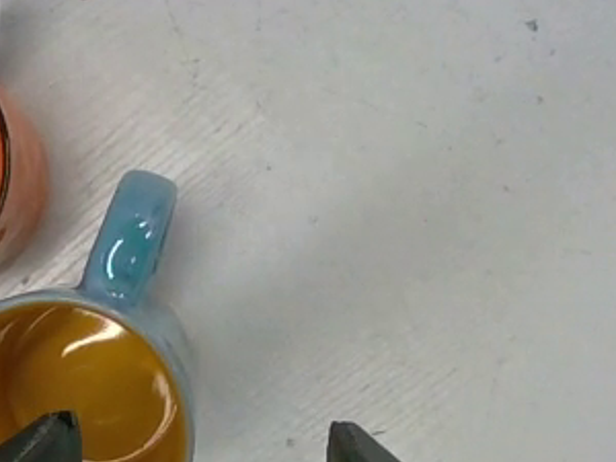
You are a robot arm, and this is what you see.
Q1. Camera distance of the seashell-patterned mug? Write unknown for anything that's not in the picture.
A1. unknown

